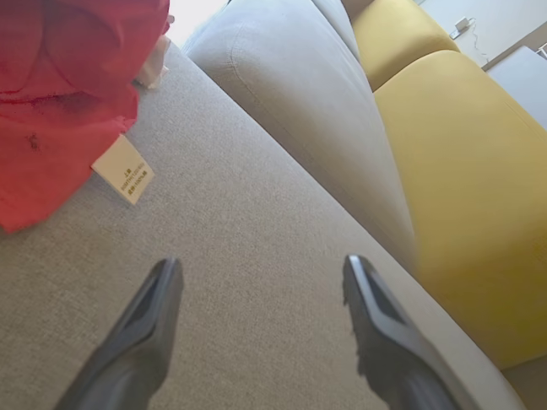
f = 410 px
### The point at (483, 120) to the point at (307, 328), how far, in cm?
Close to 102.1 cm.

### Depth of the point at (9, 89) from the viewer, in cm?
About 19.8 cm from the camera.

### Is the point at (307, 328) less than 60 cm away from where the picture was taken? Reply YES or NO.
YES

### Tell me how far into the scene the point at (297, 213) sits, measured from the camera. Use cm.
Estimated at 40.2 cm.

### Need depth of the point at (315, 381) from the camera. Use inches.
I'd estimate 10.9 in.

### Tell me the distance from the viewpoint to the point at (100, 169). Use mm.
Close to 220 mm.

